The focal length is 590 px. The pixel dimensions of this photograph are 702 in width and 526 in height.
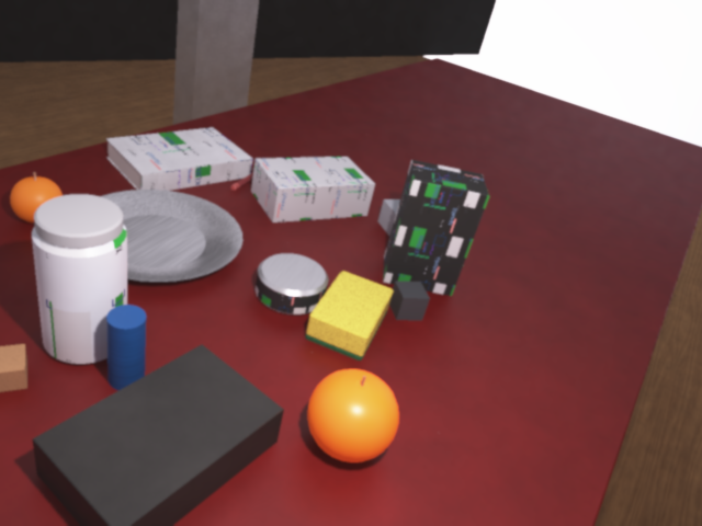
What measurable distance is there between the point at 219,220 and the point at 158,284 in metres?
0.15

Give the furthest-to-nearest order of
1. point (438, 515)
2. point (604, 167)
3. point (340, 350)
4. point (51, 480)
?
point (604, 167)
point (340, 350)
point (438, 515)
point (51, 480)

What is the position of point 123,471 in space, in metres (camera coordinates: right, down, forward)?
(-0.167, 0.153, 0.422)

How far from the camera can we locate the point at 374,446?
49.6 cm

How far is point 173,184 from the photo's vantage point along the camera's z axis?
86.7cm

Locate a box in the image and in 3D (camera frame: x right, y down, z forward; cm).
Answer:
[158, 444], at (-14.9, 14.1, 44.8)

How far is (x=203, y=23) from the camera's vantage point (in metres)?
1.88

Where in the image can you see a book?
(178, 159)

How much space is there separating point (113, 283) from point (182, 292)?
0.16 meters

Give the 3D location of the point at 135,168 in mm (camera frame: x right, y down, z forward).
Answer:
(-312, -137, 835)

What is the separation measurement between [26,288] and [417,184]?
0.46 metres

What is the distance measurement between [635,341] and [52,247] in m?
0.70

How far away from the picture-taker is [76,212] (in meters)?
0.50

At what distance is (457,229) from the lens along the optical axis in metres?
0.73

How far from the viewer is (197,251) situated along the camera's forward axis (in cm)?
74.5

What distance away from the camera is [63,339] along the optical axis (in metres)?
0.53

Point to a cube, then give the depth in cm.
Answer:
[408,300], 70.6 cm

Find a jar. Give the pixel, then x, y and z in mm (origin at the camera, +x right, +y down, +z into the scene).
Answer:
[79, 273], at (-232, 9, 491)

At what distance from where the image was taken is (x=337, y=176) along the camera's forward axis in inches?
35.04

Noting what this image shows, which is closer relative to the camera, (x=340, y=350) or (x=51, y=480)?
(x=51, y=480)

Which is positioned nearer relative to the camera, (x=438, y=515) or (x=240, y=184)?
(x=438, y=515)
